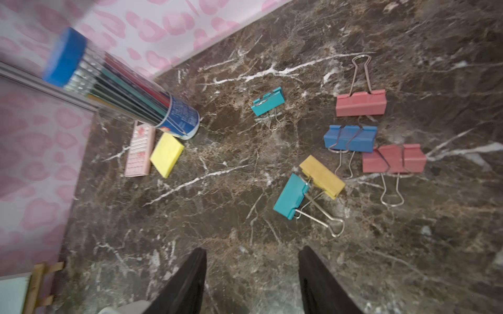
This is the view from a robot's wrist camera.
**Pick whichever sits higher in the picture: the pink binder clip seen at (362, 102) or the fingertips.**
In the picture, the pink binder clip seen at (362, 102) appears higher than the fingertips.

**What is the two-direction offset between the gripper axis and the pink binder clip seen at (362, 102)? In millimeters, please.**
The gripper should go 132mm to the right and 49mm up.

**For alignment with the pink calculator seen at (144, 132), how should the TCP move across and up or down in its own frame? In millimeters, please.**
The in-plane displacement from the gripper axis to the pink calculator seen at (144, 132) amounts to 262mm to the left and 53mm down.

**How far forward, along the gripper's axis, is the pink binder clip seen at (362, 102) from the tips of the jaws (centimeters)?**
About 15.2cm.

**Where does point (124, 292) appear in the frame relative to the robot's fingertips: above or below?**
In the frame, point (124, 292) is below the robot's fingertips.

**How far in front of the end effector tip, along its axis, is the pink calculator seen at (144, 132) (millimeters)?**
347mm more.

